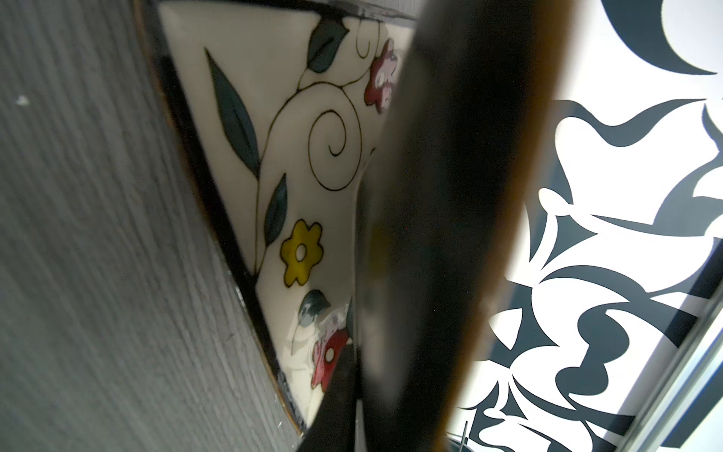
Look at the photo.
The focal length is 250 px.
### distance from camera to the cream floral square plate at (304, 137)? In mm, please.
120 mm.

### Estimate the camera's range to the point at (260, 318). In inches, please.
4.2 in.

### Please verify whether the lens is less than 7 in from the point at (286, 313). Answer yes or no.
Yes.

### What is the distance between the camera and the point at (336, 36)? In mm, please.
117 mm.

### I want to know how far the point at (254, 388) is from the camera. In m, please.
0.157 m.

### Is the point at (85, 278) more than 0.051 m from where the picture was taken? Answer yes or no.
Yes.

